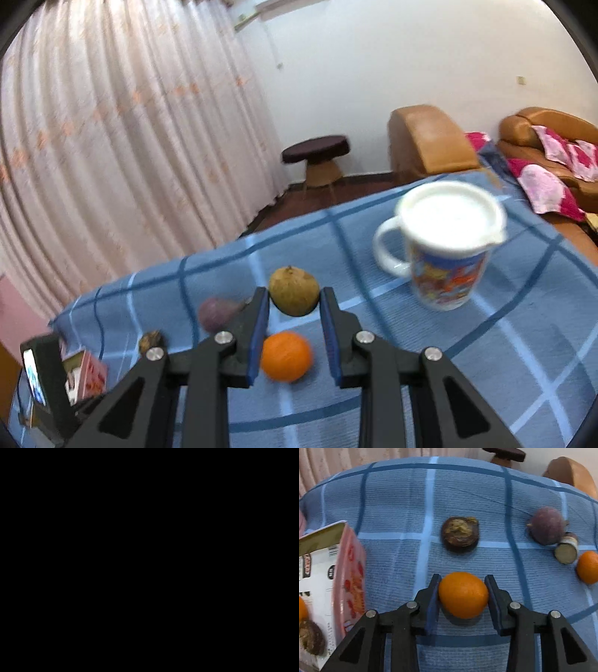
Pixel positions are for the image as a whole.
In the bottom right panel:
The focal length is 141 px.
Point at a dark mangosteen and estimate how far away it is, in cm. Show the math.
Pixel: (460, 534)
Endpoints: (441, 534), (479, 534)
Span in pixels = 479 - 441 = 38 px
Actual span ≈ 4.0 cm
Distance = focal length · actual span / span in pixels = 141 · 4.0 / 38 = 14.8 cm
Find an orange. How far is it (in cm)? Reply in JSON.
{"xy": [463, 596], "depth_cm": 9.0}
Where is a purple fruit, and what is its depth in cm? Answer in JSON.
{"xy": [547, 528], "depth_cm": 14.3}
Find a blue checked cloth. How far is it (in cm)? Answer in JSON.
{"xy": [406, 495], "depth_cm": 16.5}
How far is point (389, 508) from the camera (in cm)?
16.7
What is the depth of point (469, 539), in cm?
13.8
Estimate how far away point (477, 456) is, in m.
2.069
